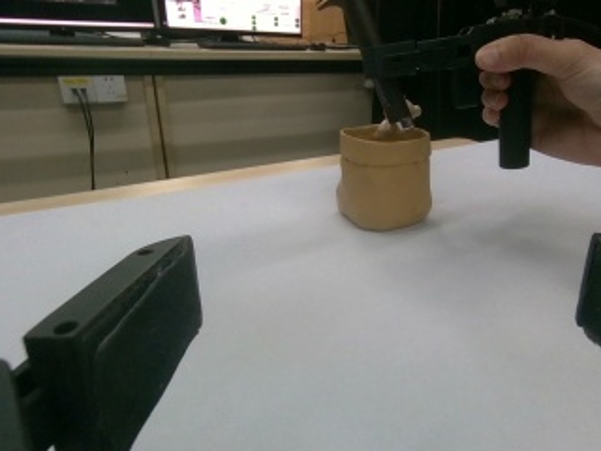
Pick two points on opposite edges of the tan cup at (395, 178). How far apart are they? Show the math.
True span ≈ 7.3 cm
Edges: (342, 178), (429, 178)
Apparent span = 429 − 342 = 87 px
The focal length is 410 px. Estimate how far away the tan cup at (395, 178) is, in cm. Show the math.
Depth = focal length × true span ÷ apparent span = 410 × 7.3 ÷ 87 = 34.4 cm
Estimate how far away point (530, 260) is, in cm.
31.7
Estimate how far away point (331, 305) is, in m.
0.253
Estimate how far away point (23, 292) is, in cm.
24.9
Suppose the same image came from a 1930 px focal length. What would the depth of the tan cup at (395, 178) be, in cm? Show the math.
Depth = focal length × true span ÷ apparent span = 1930 × 7.3 ÷ 87 = 161.9 cm
